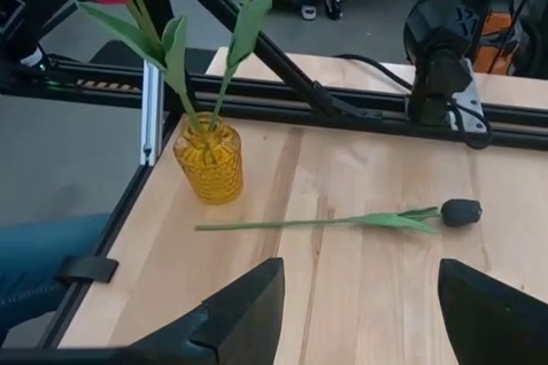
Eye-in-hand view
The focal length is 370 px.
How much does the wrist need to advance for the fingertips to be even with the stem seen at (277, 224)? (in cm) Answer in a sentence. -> Along where the gripper points, the separation between its tips and the stem seen at (277, 224) is 30.9 cm.
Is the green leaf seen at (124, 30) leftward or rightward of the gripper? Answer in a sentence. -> The green leaf seen at (124, 30) is positioned to the gripper's left.
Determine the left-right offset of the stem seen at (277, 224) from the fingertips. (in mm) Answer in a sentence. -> The TCP must translate sideways to align with the stem seen at (277, 224), by 73 mm to the left.
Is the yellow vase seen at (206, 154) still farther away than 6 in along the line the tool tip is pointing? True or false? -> True.
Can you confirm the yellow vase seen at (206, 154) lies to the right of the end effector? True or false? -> False.
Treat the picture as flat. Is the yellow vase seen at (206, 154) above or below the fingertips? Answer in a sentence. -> In the picture, the yellow vase seen at (206, 154) is above the fingertips.
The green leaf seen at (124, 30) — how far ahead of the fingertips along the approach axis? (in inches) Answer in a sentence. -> Depth-wise, along the approach, the green leaf seen at (124, 30) lies in front of the fingers by 6.2 in.
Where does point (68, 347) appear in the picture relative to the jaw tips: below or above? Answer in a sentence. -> In the picture, point (68, 347) is below the jaw tips.
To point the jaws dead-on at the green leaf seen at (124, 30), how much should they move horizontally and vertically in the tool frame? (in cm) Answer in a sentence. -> The gripper should go 13.8 cm to the left and 7.9 cm up.
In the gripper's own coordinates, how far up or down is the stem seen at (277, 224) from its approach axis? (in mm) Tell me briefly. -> The gripper should go 116 mm down.
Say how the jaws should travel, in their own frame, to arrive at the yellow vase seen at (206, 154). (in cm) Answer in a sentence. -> Move 14.5 cm to the left, 3.0 cm down and 30.1 cm forward.
